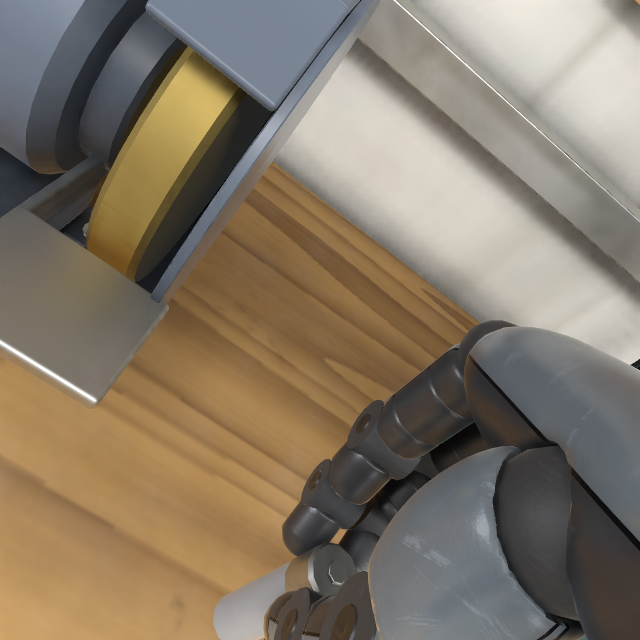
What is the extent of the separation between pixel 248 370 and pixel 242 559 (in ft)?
0.393

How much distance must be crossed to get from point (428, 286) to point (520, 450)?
0.490m

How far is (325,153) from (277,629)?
470mm

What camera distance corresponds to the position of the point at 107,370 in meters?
0.170

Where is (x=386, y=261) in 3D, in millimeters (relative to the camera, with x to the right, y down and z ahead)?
(66, -58, 553)

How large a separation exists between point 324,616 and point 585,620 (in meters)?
0.067

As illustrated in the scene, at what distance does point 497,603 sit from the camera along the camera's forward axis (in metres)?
0.079

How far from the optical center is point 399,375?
18.04 inches

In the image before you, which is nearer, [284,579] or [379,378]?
[284,579]

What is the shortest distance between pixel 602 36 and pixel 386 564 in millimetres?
476

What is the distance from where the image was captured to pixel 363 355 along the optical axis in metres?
0.446

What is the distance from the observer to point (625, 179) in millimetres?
492

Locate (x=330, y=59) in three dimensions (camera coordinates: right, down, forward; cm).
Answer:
(0.3, -8.0, 17.0)

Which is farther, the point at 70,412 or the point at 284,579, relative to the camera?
the point at 70,412

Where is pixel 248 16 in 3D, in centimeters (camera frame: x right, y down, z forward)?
(-2.1, -8.7, 15.9)

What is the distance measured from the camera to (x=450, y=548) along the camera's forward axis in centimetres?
8.3

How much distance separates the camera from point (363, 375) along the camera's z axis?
1.415 ft

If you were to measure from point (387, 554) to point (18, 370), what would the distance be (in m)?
0.246

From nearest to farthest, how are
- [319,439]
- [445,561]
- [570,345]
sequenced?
1. [445,561]
2. [570,345]
3. [319,439]

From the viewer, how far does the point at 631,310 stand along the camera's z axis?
0.568 m

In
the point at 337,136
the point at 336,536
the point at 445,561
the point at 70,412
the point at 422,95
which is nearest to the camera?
the point at 445,561

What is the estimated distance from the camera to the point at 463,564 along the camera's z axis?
0.267 feet

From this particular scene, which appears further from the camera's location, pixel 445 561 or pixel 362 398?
pixel 362 398
